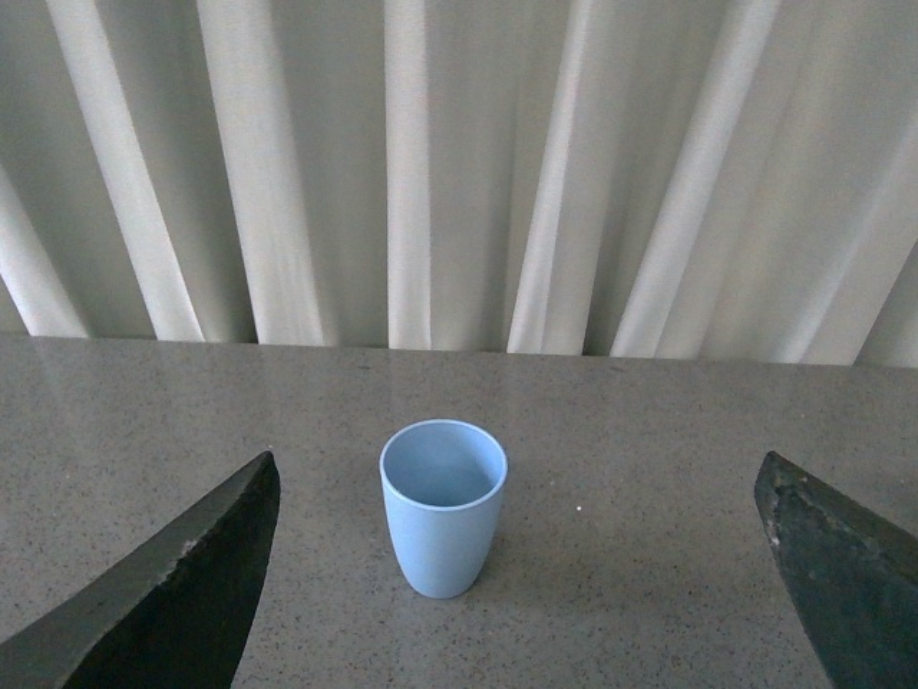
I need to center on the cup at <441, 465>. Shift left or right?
left
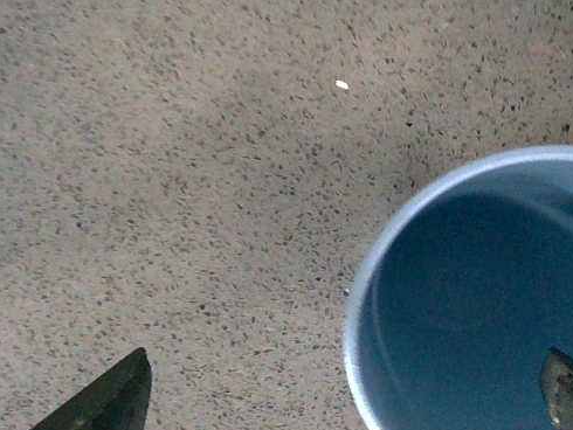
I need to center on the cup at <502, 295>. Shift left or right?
right
